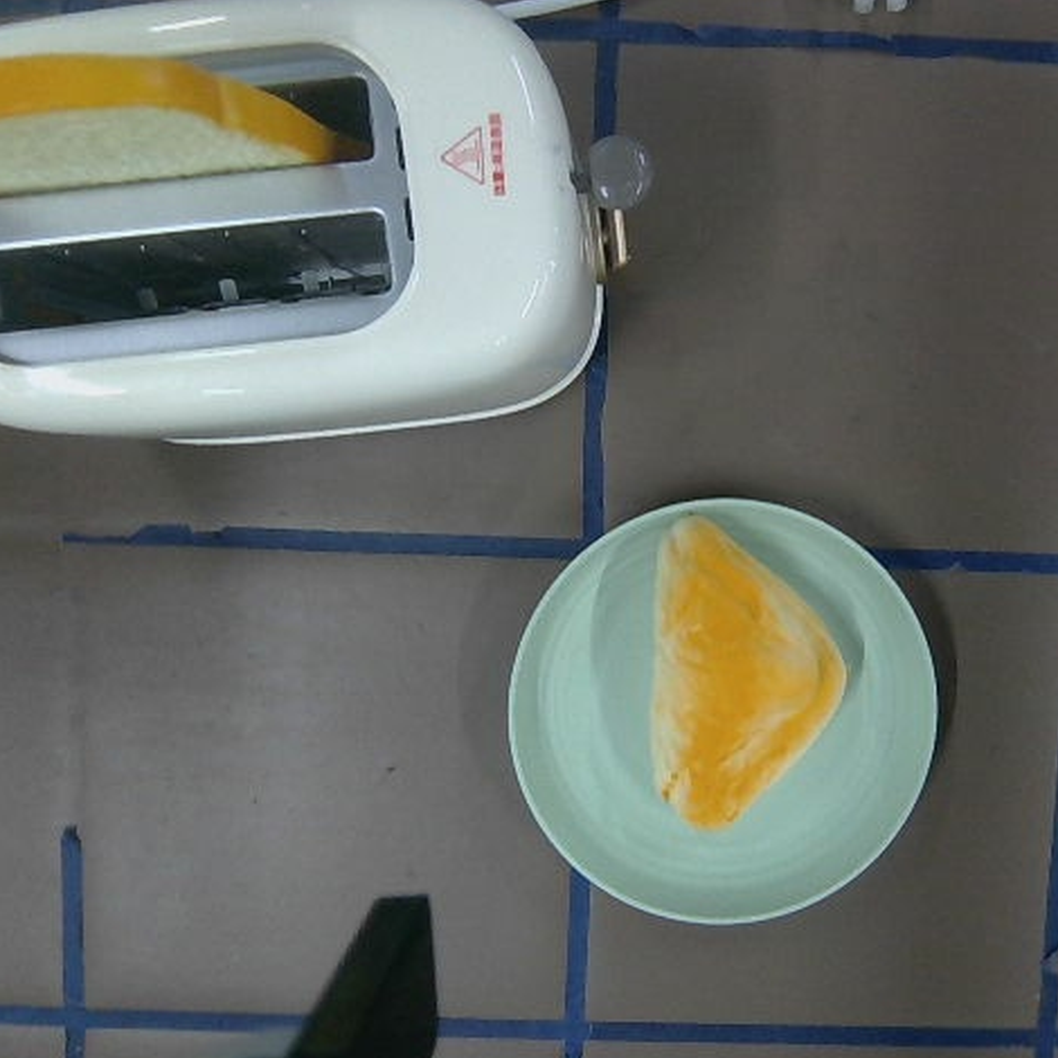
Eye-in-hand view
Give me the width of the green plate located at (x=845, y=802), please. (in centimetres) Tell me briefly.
Roughly 19.9 centimetres.
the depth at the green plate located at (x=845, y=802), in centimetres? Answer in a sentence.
The depth is 50.2 centimetres.
